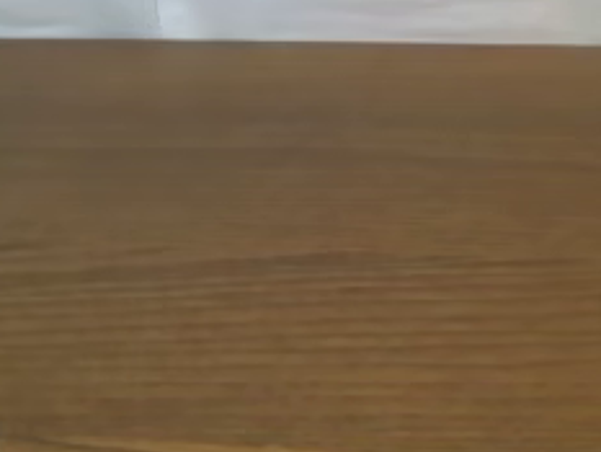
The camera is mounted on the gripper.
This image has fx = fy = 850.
Judging by depth only, is pixel (233, 437) nearer to the viewer than pixel (561, 166)? Yes.
For this image, is the camera closer to pixel (238, 256) or not, when compared with pixel (499, 442)? No.
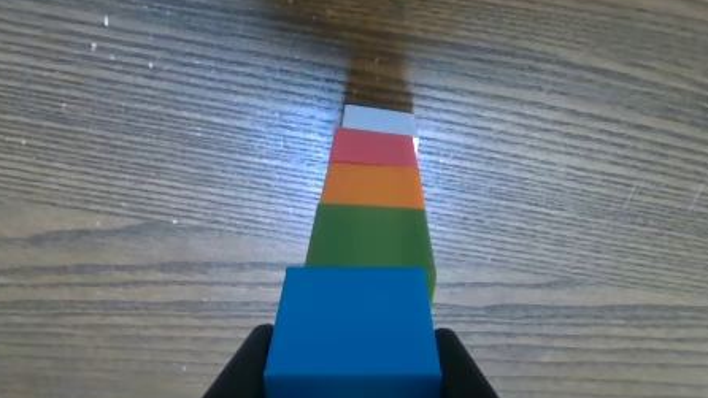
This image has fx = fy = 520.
Judging by depth only, is pixel (378, 208) nearer to the viewer than pixel (92, 303)? Yes.
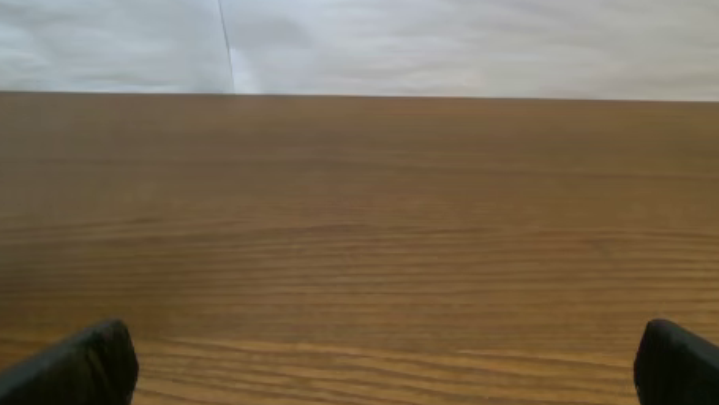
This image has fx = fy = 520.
Judging by depth only, is pixel (220, 228) nearer to the viewer than pixel (468, 363)? No.
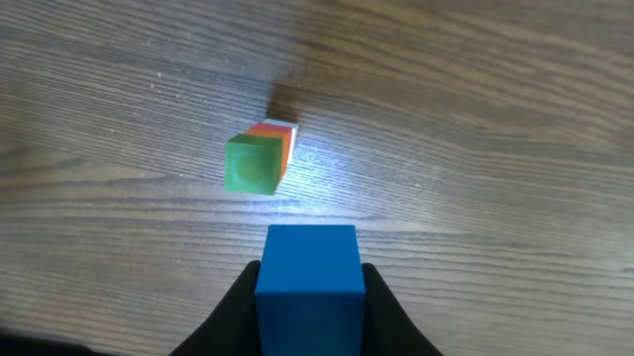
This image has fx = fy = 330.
Judging by depth only, is pixel (203, 38) nearer to the viewer than pixel (94, 305)? Yes.
